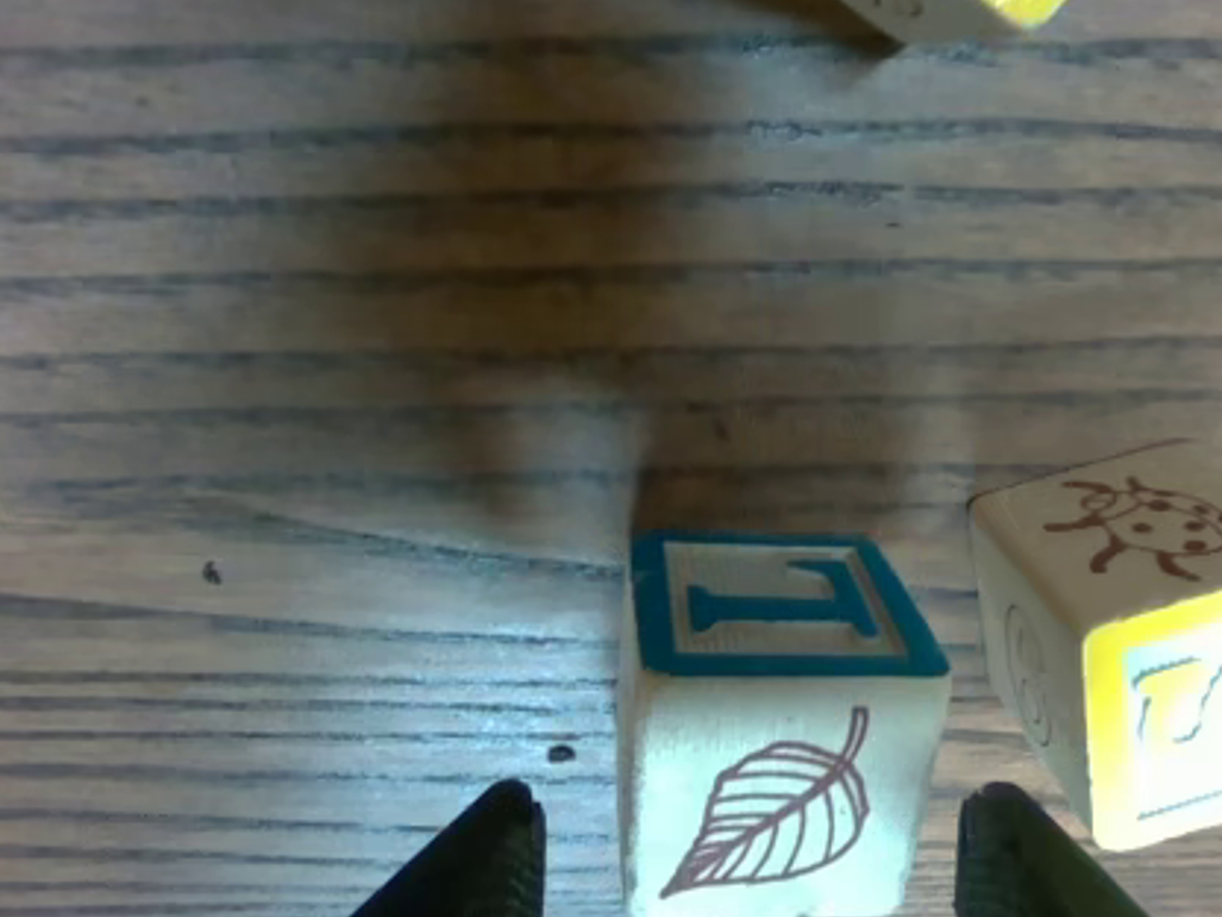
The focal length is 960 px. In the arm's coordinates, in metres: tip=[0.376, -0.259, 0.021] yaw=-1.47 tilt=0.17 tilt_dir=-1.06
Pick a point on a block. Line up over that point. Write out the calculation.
Block: pixel (782, 686)
Going straight down, the gripper lands at: (734, 834)
Error right in the image ≈ 0.004 m
Error up in the image ≈ 0.021 m
Image right, in the arm's axes = (cos(yaw), sin(yaw)) = (cos(-1.47), sin(-1.47)) = (0.101, -0.995)
Image up, in the arm's axes = (-sin(yaw), cos(yaw)) = (0.995, 0.101)
Move = error right × image right + error up × image up = 0.004 × (0.101, -0.995) + 0.021 × (0.995, 0.101) = (0.021, -0.002) m
Target = tip + move = (0.376, -0.259) + (0.021, -0.002) = (0.397, -0.261) m
Length of the move = √(0.021² + (-0.002)²) = 0.021 m
Lined up before the move (within 0.02 m)? 0.021 ≥ 0.02, so no
